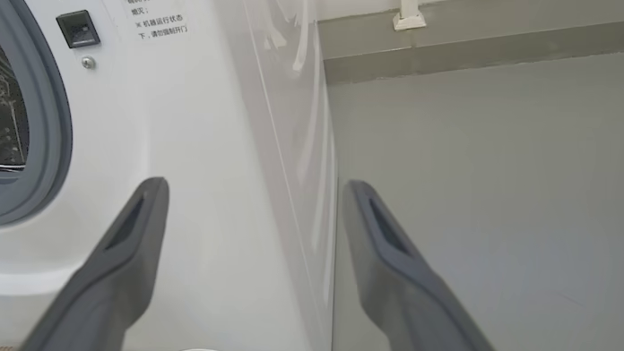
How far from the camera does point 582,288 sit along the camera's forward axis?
59.4cm

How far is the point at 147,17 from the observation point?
0.707ft

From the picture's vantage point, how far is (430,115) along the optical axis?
0.930m

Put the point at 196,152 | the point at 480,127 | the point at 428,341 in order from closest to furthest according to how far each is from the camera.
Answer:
1. the point at 428,341
2. the point at 196,152
3. the point at 480,127

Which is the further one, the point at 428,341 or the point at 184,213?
the point at 184,213

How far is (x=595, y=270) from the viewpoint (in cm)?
61.1

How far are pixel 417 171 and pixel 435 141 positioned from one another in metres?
0.093

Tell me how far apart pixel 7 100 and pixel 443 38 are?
871 mm

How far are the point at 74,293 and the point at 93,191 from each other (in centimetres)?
29.9

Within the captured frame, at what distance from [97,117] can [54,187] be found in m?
0.099

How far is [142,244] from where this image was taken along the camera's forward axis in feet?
0.264

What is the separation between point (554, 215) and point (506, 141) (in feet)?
0.598

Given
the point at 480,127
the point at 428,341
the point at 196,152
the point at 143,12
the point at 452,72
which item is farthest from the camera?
the point at 452,72

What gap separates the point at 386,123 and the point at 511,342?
48.0 cm

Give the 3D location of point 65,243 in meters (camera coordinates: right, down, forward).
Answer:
(-0.230, 0.066, 0.389)

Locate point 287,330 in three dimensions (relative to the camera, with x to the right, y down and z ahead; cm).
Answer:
(-2.4, 13.5, 40.2)

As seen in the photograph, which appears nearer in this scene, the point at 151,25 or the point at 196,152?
the point at 151,25

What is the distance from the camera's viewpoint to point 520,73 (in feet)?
3.288

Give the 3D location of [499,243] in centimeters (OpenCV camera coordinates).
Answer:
(25.3, 9.0, 66.2)

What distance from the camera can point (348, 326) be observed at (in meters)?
0.587

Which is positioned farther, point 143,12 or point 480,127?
point 480,127

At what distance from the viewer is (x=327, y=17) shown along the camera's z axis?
1.096 meters

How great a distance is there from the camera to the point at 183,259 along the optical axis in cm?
35.0
